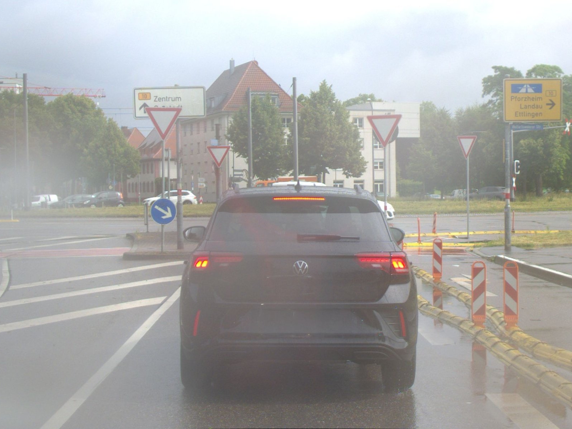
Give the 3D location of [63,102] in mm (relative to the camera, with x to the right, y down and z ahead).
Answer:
(-5627, -2826, 31009)

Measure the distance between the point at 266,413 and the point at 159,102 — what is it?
2335 centimetres

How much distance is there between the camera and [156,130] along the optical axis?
2721 centimetres

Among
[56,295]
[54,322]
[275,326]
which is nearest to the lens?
[275,326]

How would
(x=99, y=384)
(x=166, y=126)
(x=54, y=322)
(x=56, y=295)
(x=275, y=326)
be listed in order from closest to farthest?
(x=275, y=326) < (x=99, y=384) < (x=54, y=322) < (x=56, y=295) < (x=166, y=126)

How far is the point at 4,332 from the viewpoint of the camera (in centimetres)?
1344

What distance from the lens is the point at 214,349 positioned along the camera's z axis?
336 inches

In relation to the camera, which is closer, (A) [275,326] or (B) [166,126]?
(A) [275,326]

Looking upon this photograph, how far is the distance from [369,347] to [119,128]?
759 inches

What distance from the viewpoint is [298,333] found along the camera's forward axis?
8615mm

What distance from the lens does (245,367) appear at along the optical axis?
8508mm

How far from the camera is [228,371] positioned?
8530mm

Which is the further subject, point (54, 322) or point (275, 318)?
point (54, 322)

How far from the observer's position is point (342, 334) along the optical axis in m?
8.65

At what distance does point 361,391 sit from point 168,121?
753 inches

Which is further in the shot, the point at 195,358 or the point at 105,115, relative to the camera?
the point at 105,115

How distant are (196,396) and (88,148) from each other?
19024 millimetres

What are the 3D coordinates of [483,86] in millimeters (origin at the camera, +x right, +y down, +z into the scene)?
(5107, -3284, 31557)

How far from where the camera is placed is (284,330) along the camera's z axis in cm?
845

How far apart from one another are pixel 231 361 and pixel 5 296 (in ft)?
34.5

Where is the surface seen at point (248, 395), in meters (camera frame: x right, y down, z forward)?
(-0.26, 1.26, 8.60)

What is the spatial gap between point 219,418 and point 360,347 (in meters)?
1.10

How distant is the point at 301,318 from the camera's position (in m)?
8.53
